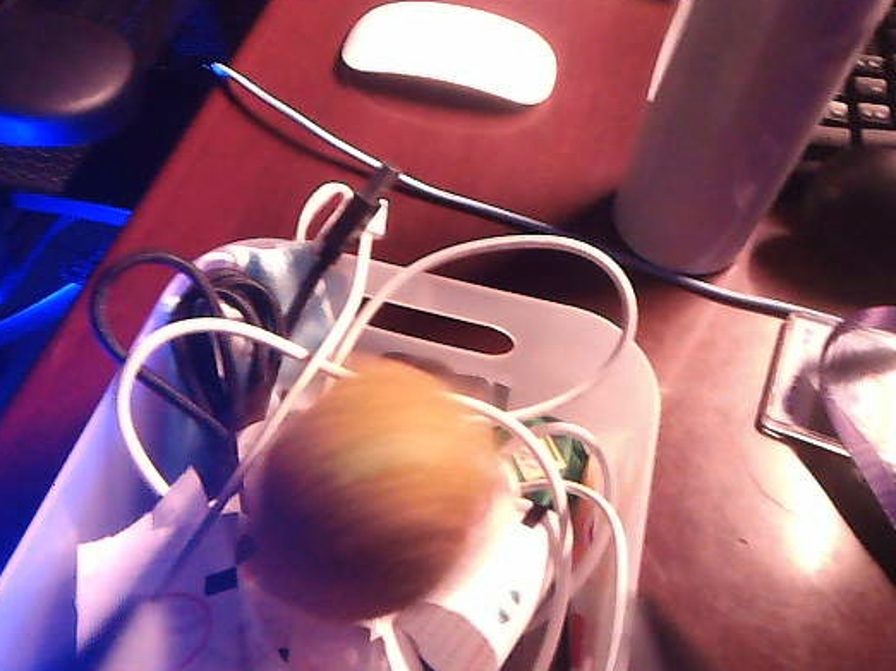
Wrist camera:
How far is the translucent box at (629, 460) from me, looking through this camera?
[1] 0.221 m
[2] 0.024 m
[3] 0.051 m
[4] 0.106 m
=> 1
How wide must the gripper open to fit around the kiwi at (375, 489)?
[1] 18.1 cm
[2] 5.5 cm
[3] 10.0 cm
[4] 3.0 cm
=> 2
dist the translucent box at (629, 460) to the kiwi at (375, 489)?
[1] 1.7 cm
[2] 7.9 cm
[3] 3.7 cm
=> 2
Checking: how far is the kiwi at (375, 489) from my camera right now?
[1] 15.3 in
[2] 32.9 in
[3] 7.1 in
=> 3
